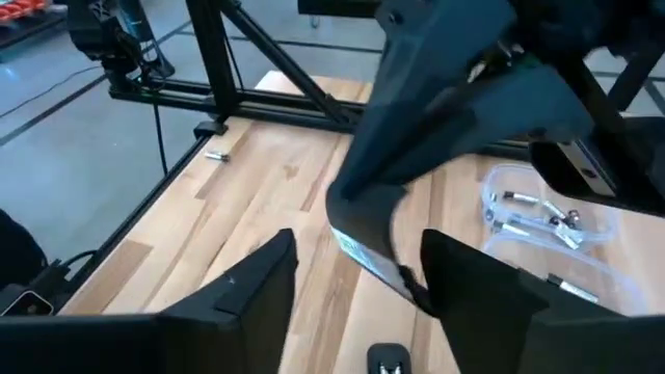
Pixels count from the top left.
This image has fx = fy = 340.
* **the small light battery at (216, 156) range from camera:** 56 centimeters
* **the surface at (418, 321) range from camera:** 36 centimeters
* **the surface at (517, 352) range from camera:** 6 centimeters
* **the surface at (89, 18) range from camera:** 59 centimeters
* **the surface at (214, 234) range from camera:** 45 centimeters
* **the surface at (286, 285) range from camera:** 9 centimeters
